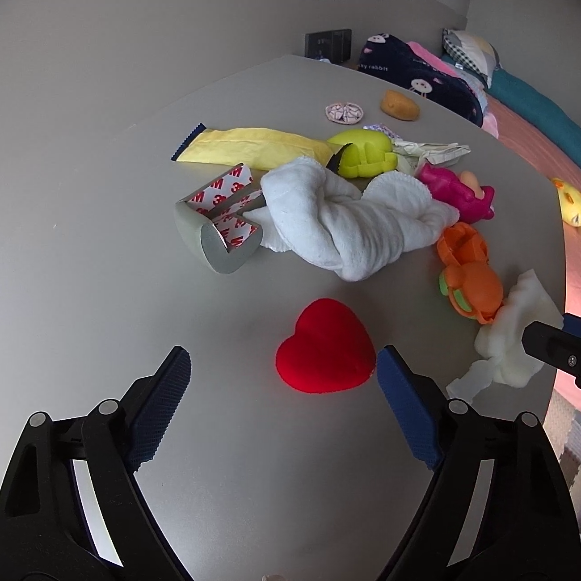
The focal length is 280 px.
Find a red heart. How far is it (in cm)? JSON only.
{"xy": [329, 354], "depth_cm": 12.1}
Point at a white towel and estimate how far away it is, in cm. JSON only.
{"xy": [344, 230], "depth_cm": 12.2}
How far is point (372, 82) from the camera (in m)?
0.306
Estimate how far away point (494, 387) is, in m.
0.129
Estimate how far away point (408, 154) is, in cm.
19.0
